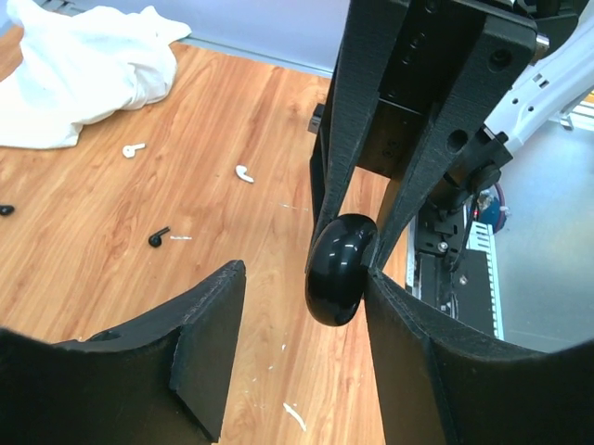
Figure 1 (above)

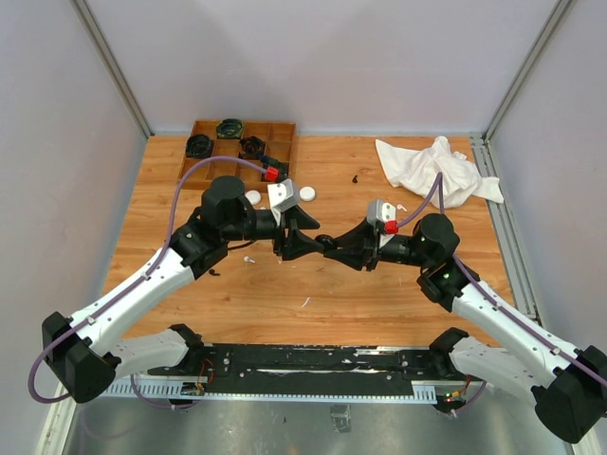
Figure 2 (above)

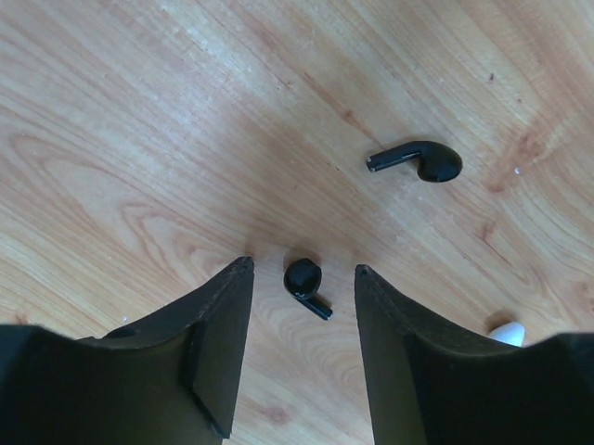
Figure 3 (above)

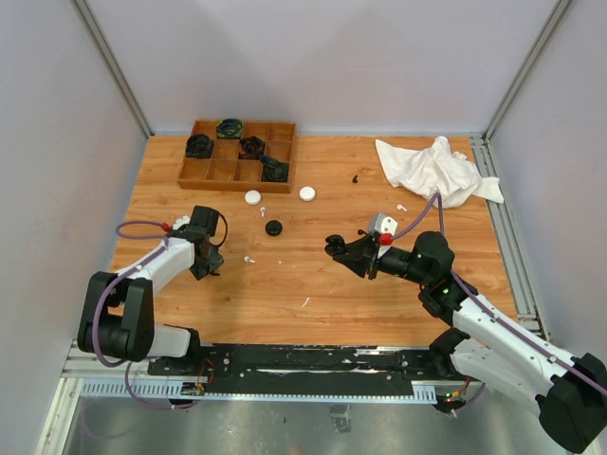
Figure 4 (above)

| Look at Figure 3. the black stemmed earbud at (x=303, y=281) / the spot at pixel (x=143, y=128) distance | 8.4 centimeters |
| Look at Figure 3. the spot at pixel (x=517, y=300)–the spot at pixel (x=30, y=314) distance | 22.2 centimeters |
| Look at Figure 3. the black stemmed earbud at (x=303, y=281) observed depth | 15.0 centimeters |
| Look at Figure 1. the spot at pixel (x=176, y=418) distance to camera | 7.4 centimeters |
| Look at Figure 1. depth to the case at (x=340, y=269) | 13.8 centimeters |
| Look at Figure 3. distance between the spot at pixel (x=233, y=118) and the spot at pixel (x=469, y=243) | 10.8 centimeters |
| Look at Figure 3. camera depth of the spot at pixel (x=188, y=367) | 7.2 centimeters |
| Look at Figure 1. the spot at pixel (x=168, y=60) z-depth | 54.8 centimeters |
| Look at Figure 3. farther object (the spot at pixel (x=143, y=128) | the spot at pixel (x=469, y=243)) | the spot at pixel (x=469, y=243) |
